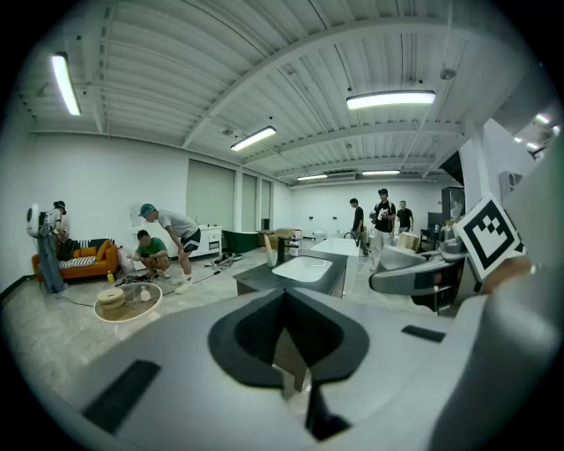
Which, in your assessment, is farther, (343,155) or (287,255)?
(343,155)

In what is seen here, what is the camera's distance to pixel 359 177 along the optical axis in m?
4.24

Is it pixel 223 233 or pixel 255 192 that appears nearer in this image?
pixel 223 233

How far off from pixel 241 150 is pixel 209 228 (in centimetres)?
217.9

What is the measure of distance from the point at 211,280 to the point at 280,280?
5.840 ft

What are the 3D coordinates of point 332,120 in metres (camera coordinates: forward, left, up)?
(1.916, -0.883, 1.869)

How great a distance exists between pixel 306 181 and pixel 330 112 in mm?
3342

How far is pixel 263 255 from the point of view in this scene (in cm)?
342.7

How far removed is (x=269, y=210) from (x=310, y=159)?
2469 millimetres

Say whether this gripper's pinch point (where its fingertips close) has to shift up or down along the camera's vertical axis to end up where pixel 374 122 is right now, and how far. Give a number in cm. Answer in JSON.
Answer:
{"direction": "up", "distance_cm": 190.2}

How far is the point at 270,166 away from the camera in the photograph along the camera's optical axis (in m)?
4.45

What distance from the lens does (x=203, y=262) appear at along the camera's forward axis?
8.289 feet

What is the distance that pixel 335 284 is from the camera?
62.3 centimetres

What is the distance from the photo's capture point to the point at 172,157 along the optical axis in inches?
89.46

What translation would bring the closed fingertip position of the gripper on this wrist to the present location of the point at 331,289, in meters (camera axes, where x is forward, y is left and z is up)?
(0.449, -0.218, -0.243)

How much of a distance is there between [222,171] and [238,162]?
0.53 m

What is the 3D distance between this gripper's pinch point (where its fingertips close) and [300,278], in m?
0.61

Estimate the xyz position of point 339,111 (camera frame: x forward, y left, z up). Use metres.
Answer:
(1.672, -0.925, 1.858)

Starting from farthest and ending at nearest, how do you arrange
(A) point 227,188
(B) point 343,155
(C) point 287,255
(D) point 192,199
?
(A) point 227,188 → (B) point 343,155 → (D) point 192,199 → (C) point 287,255

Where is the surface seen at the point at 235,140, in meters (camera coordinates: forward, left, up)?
(2.685, 1.091, 1.972)

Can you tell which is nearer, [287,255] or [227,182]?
[287,255]

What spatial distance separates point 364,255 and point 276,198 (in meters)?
3.70

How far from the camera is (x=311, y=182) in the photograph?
16.337ft

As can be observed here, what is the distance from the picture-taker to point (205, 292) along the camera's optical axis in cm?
156.9

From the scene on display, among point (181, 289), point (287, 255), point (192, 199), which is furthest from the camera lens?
point (192, 199)

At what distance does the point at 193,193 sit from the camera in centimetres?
287.9

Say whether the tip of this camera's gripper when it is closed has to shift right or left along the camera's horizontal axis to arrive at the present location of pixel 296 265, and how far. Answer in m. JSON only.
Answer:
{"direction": "right", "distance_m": 0.094}
